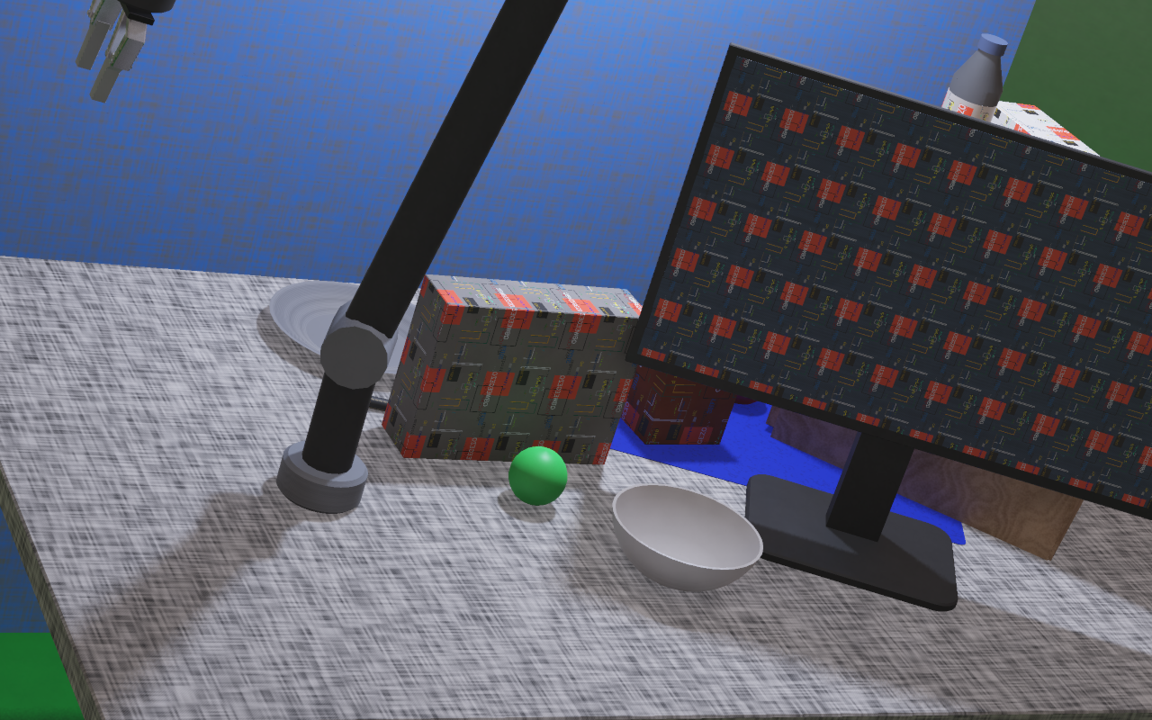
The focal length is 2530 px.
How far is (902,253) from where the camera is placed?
7.914ft

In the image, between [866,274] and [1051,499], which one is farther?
[1051,499]

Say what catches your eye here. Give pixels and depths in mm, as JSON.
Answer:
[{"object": "ball", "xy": [537, 475], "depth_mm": 2401}, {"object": "box", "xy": [512, 370], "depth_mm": 2442}]

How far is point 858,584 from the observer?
8.104 ft

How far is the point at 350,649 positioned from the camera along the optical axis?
2.119 m

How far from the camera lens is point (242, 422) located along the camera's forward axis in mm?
2415

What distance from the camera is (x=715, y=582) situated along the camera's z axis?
233.3 centimetres

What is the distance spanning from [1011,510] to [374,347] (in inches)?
30.45

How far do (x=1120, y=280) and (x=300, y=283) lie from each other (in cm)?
85.6

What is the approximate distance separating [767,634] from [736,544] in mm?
111

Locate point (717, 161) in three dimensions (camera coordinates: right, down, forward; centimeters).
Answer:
(13.4, -18.8, 239.0)

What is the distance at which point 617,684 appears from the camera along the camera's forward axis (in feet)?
7.186

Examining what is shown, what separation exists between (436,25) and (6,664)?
93.9 cm

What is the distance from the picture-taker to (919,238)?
7.889ft

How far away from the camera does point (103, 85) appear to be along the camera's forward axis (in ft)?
7.076

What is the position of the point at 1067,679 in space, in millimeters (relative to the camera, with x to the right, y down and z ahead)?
(473, 307, 2433)

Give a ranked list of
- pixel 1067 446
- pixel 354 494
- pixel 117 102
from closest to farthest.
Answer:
1. pixel 354 494
2. pixel 1067 446
3. pixel 117 102

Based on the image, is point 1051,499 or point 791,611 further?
point 1051,499
